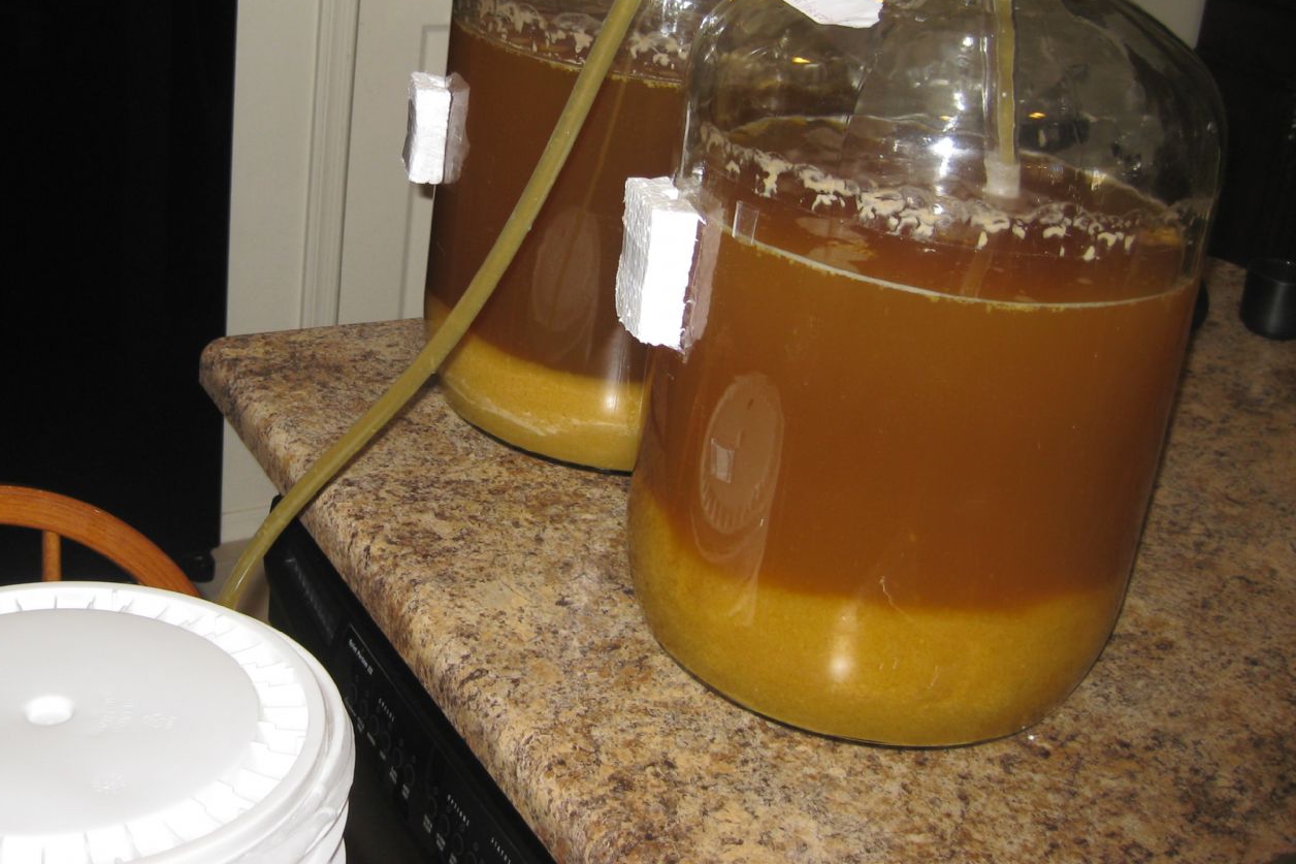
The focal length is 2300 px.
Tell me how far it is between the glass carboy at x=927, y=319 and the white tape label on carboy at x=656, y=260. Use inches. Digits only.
5.8
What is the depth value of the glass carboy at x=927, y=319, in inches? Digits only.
42.9
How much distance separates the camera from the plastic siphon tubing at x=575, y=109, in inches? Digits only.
49.2
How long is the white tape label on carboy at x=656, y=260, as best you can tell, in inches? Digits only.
3.4
